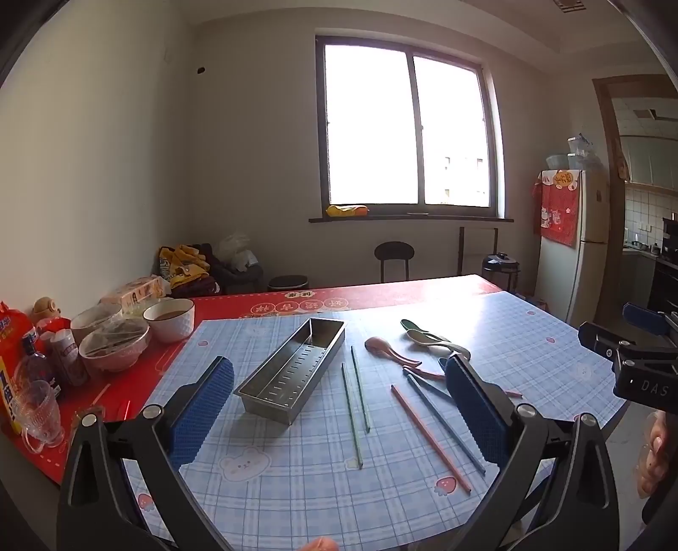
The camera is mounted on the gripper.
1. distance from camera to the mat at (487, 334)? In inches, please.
20.8
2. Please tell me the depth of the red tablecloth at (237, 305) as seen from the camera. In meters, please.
0.778
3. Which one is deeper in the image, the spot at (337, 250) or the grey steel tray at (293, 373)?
spot at (337, 250)
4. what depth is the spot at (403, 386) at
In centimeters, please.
40.1
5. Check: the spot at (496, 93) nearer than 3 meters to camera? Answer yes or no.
yes
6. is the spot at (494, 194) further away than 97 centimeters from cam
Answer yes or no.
yes
